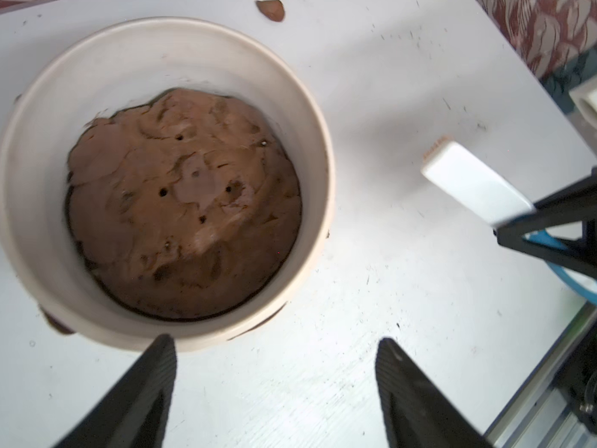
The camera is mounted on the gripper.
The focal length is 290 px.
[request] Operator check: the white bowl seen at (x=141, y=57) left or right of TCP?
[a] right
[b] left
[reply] b
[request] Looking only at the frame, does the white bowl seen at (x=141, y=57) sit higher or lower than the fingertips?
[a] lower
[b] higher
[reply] b
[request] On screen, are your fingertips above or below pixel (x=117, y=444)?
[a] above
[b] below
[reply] a
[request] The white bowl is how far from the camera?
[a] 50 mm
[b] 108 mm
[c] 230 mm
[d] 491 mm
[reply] c
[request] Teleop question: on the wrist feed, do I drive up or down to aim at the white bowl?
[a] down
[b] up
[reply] b
